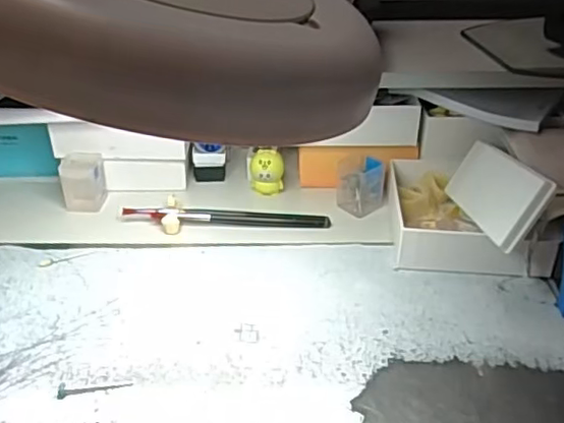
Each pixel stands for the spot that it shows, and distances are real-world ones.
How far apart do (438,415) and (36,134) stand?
484 millimetres

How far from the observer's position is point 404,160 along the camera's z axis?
0.610 meters

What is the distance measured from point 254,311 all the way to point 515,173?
0.752 feet

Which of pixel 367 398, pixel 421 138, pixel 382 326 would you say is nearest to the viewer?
pixel 367 398

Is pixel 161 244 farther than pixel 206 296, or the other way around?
pixel 161 244

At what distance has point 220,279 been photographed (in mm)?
513

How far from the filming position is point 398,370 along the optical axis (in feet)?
1.420

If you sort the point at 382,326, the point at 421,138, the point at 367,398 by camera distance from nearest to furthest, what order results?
the point at 367,398 → the point at 382,326 → the point at 421,138

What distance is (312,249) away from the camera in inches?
21.59

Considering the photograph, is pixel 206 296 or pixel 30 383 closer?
pixel 30 383

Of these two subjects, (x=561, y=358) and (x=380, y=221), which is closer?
(x=561, y=358)

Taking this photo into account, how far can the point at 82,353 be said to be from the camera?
44.6 cm

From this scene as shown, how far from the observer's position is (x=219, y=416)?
0.398 meters

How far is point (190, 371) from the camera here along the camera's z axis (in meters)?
0.433

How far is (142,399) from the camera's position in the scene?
41.3 cm

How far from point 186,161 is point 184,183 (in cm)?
2.4

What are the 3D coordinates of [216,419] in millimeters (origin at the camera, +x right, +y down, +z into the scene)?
(-41, 131, 395)

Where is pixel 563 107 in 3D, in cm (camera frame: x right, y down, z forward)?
(27.8, -10.3, 61.1)

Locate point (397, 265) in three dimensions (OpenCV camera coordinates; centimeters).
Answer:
(9.7, 4.5, 52.3)

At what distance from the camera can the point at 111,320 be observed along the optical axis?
474mm

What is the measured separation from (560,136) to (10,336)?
47.9cm

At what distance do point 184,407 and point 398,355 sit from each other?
15.2 cm

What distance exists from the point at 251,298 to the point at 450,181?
22.6cm
